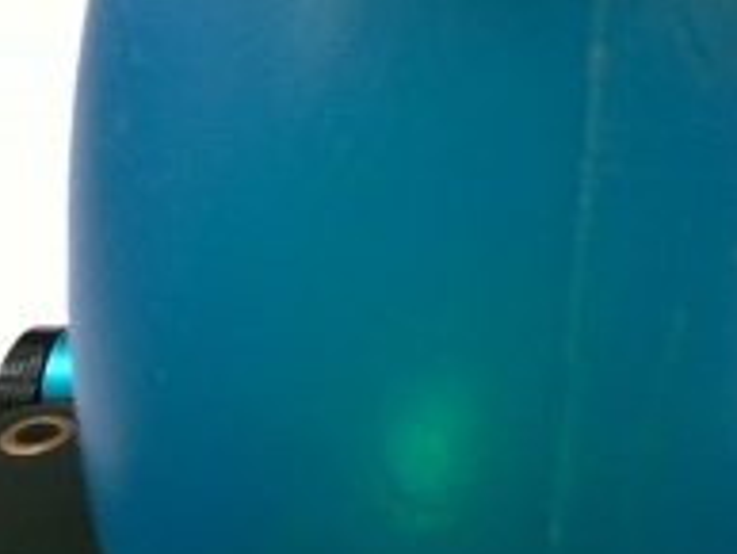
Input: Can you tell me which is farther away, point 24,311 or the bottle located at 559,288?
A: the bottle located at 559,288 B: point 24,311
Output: B
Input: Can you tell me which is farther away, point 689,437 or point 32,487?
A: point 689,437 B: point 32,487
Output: B
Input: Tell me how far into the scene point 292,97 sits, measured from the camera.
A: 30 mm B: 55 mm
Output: B
